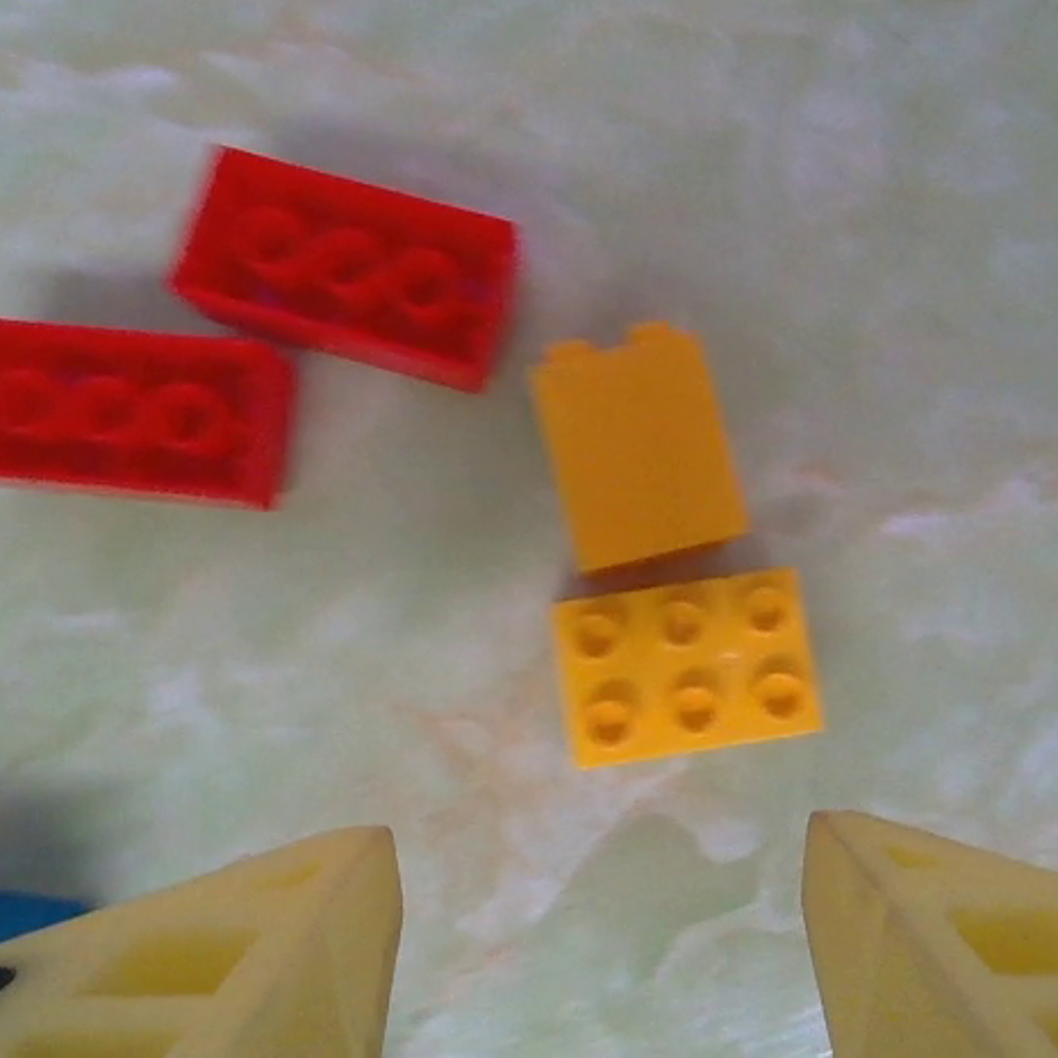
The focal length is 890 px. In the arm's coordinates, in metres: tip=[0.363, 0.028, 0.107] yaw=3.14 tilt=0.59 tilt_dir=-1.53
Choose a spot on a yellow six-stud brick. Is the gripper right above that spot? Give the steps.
Yellow six-stud brick: pixel (685, 665)
Spot straight below the gripper: (611, 769)
Error right in the picture ≈ 0.014 m
Error up in the picture ≈ 0.019 m
Picture right, in the arm's axes = (cos(yaw), sin(yaw)) = (cos(3.14), sin(3.14)) = (-1.000, 0.002)
Picture up, in the arm's axes = (-sin(yaw), cos(yaw)) = (-0.002, -1.000)
Move = error right * picture right + error up * picture up = 0.014 * (-1.000, 0.002) + 0.019 * (-0.002, -1.000) = (-0.014, -0.019) m
Goal = tip + move = (0.363, 0.028) + (-0.014, -0.019) = (0.349, 0.009) m
Length of the move = sqrt((-0.014)^2 + (-0.019)^2) = 0.024 m
Lined up (within 0.02 m)? 0.024 >= 0.02, so no
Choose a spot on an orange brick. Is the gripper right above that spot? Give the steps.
Orange brick: pixel (640, 449)
Spot straight below the gripper: (611, 769)
Error right in the picture ≈ 0.007 m
Error up in the picture ≈ 0.058 m
Picture right, in the arm's axes = (cos(yaw), sin(yaw)) = (cos(3.14), sin(3.14)) = (-1.000, 0.002)
Picture up, in the arm's axes = (-sin(yaw), cos(yaw)) = (-0.002, -1.000)
Move = error right * picture right + error up * picture up = 0.007 * (-1.000, 0.002) + 0.058 * (-0.002, -1.000) = (-0.007, -0.058) m
Goal = tip + move = (0.363, 0.028) + (-0.007, -0.058) = (0.356, -0.030) m
Length of the move = sqrt((-0.007)^2 + (-0.058)^2) = 0.058 m
Lined up (within 0.02 m)? 0.058 >= 0.02, so no
